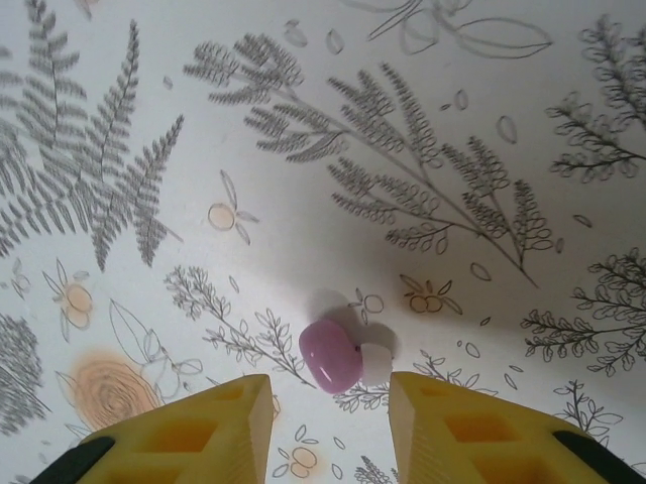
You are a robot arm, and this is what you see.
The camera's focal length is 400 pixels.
Taking depth into account, the table seen at 454,121 and pixel 454,266 are 4 centimeters apart.
The z-distance from the camera to pixel 454,266 is 11 centimeters.
Judging by eye, pixel 97,125 is 12 centimeters from the camera.
The estimated depth of the table seen at 454,121 from the camera is 10 centimeters.
The photo places pixel 532,26 at a depth of 9 centimeters.
